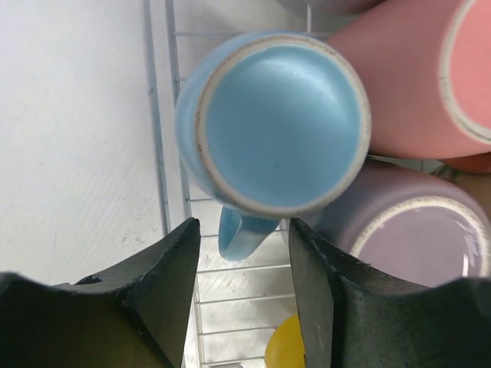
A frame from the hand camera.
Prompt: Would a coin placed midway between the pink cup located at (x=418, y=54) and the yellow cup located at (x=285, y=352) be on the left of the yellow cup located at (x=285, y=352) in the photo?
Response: No.

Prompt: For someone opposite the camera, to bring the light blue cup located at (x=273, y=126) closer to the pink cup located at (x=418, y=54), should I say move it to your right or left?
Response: Left.

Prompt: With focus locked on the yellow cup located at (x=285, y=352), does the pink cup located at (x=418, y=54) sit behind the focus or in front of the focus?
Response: In front of the focus.

